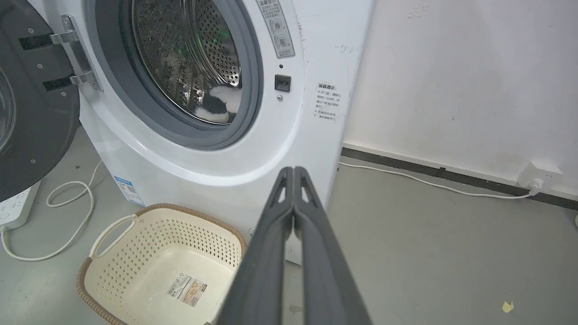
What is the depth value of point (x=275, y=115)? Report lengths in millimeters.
347 mm from the camera.
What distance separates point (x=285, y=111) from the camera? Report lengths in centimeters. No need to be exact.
34 cm, roughly.
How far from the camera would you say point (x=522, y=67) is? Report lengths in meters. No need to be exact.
0.59 m from the camera.
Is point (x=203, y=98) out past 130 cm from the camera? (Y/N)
N.
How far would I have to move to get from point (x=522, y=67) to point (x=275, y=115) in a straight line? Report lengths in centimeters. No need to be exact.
approx 74 cm
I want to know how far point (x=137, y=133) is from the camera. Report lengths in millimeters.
501 mm from the camera.
